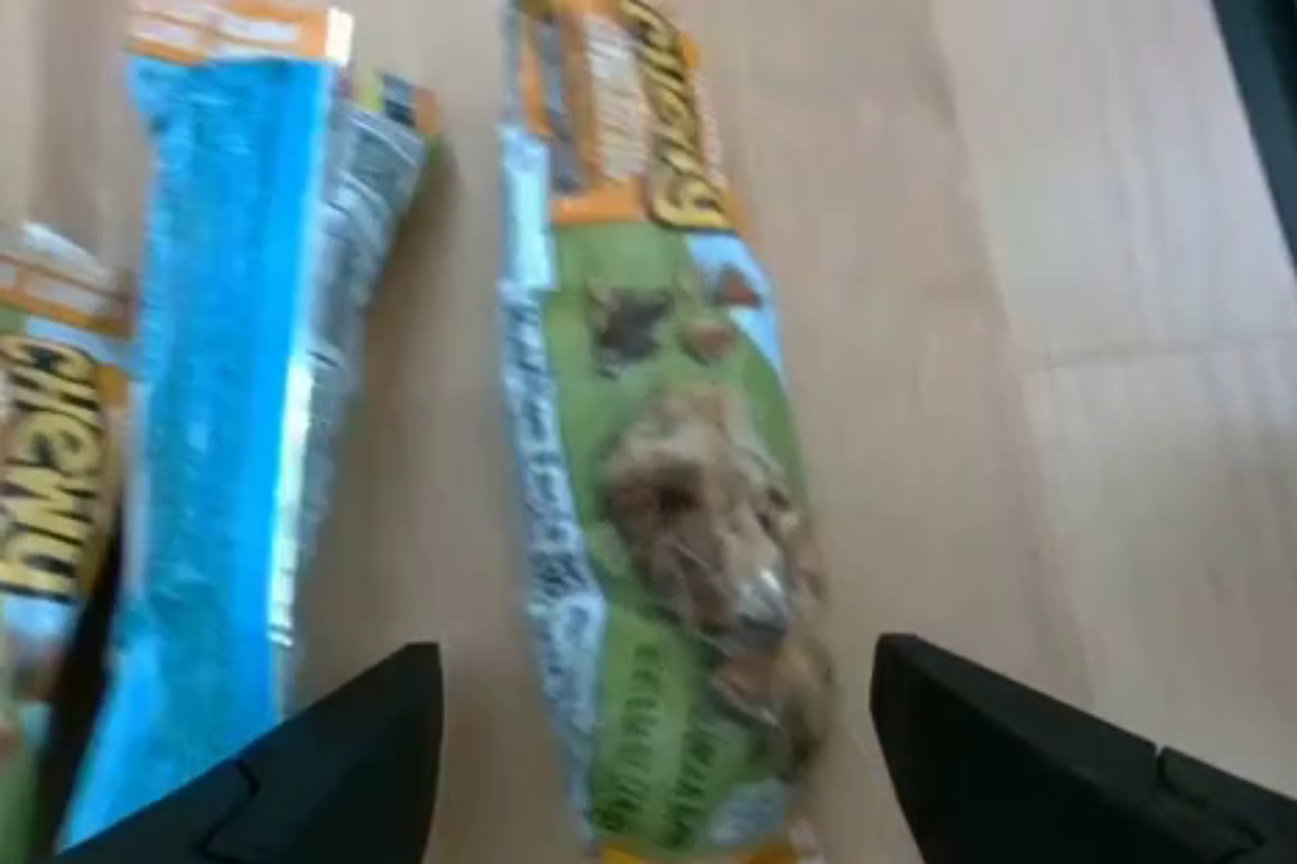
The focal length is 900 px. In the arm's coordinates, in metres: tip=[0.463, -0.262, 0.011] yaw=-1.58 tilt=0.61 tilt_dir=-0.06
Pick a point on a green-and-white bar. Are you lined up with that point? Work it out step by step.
Green-and-white bar: at (679, 501)
Where the gripper would land, going straight down: (651, 666)
Offset right in the image ≈ 0.001 m
Offset up in the image ≈ 0.014 m
Image right, in the arm's axes = (cos(yaw), sin(yaw)) = (cos(-1.58), sin(-1.58)) = (-0.009, -1.000)
Image up, in the arm's axes = (-sin(yaw), cos(yaw)) = (1.000, -0.009)
Move = offset right × image right + offset up × image up = 0.001 × (-0.009, -1.000) + 0.014 × (1.000, -0.009) = (0.014, -0.001) m
Target = tip + move = (0.463, -0.262) + (0.014, -0.001) = (0.477, -0.263) m
Distance to move = √(0.014² + (-0.001)²) = 0.014 m
Lined up (within 0.02 m)? 0.014 < 0.02, so yes
